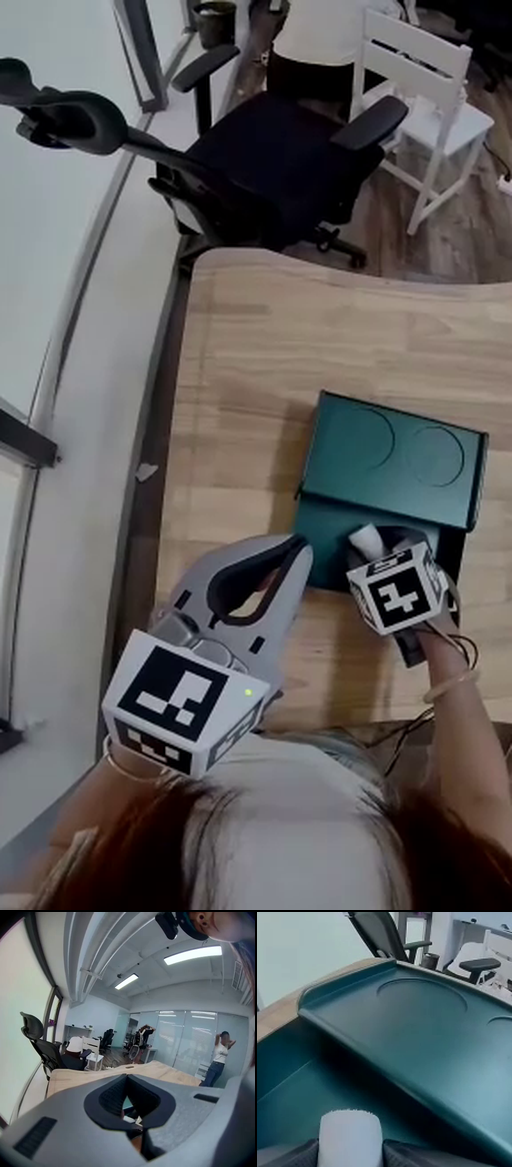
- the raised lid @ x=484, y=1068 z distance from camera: 4 inches
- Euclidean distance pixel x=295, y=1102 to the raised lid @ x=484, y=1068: 6 inches
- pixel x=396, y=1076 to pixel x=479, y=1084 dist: 2 inches
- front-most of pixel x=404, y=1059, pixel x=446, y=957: pixel x=404, y=1059
